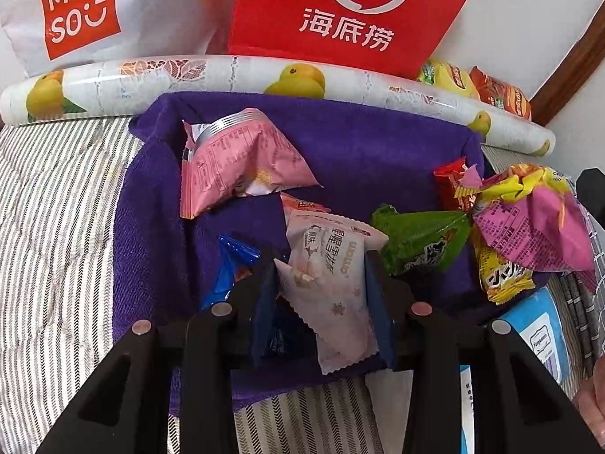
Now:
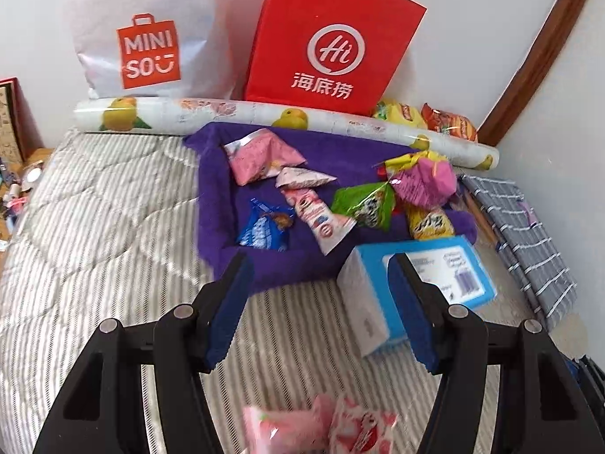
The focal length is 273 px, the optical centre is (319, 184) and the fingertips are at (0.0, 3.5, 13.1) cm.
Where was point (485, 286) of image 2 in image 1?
[563, 366]
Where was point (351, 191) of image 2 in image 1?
[399, 222]
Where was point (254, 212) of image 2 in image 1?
[226, 262]
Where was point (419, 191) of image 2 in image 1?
[521, 239]
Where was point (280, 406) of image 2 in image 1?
out of view
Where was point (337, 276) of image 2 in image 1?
[366, 375]
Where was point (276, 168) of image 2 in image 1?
[264, 185]
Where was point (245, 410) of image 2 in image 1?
out of view
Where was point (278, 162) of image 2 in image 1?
[268, 176]
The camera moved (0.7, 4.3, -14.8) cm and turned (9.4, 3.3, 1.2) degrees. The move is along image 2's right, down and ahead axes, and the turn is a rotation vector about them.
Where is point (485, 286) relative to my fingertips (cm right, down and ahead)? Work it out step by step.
Match in image 1: (563, 366)
Lens distortion: too large to triangulate
Estimated depth ≈ 24.2 cm
Right of the camera ≈ 18.1 cm
Down from the camera ≈ 11.0 cm
Offset = (right, down, depth) - fingertips = (18.1, 11.0, 24.2) - (0.0, 3.5, 13.1) = (18.1, 7.5, 11.1) cm
Between the fingers? no
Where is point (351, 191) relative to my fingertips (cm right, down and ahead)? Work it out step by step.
Match in image 1: (399, 222)
Lens distortion: small
With the camera's turn undone = (399, 222) rotated by (-9.4, -3.3, -1.2) degrees = (386, 267)
Disparity in y = 267 - 191 = 76 px
Pixels from centre = 267 - 184 = 83 px
Depth = (focal length * move down - pixels from centre * move ahead) / disparity = (273 * 4.3 - 83 * (-14.8)) / 76 = (1173.9 - (-1228.4)) / 76 = 2402.3 / 76 = 31.6 cm
Right of the camera = (x - centre x) * depth / focal length = (351 - 319) * 31.6 / 273 = 3.7 cm
Down from the camera = (y - centre y) * depth / focal length = (191 - 184) * 31.6 / 273 = 0.8 cm
Offset = (right, down, depth) - fingertips = (3.7, 0.8, 31.6) - (0.0, 3.5, 13.1) = (3.7, -2.7, 18.5) cm
Between the fingers? no
